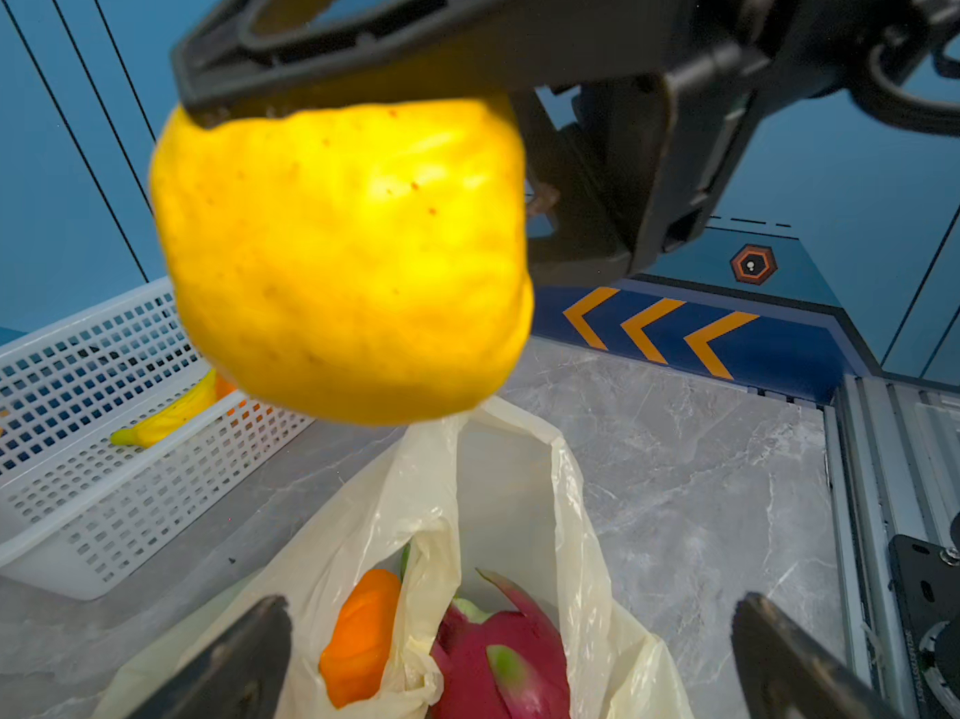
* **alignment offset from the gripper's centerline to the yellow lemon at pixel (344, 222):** 0.02 m left, 0.07 m up
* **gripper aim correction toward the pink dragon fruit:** 0.00 m left, 0.15 m down
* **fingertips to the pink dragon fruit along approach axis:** 0.06 m
